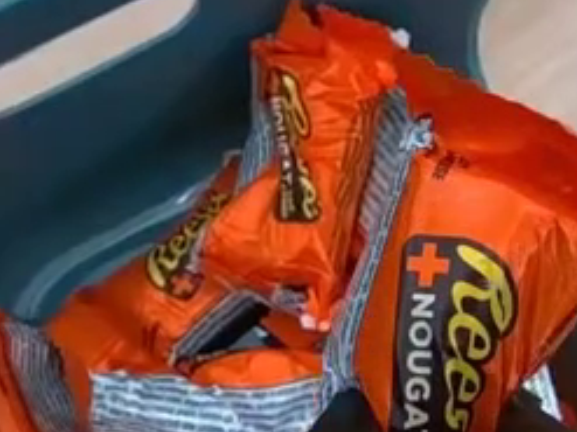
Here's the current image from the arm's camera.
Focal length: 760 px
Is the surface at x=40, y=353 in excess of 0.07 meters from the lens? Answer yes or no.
yes
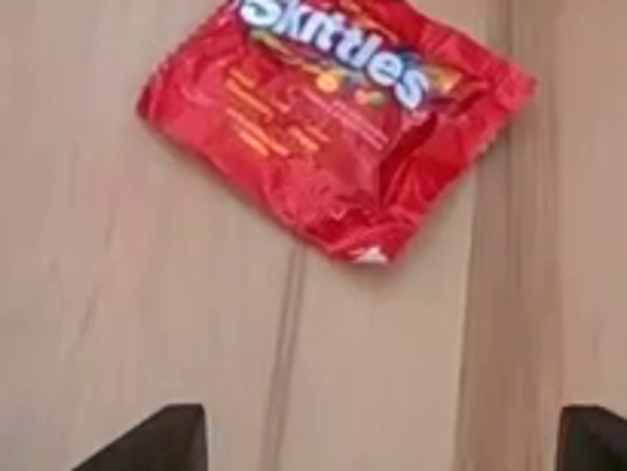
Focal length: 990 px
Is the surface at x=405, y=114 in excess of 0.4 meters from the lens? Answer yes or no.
no
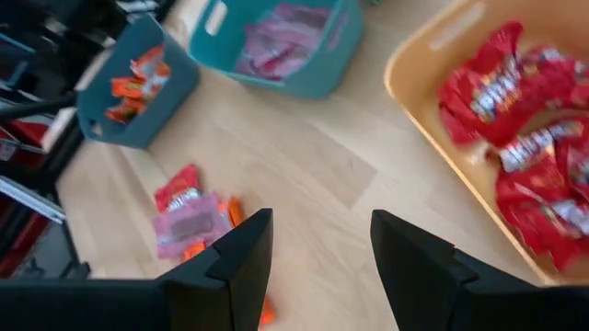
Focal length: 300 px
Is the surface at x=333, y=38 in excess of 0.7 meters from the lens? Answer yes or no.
no
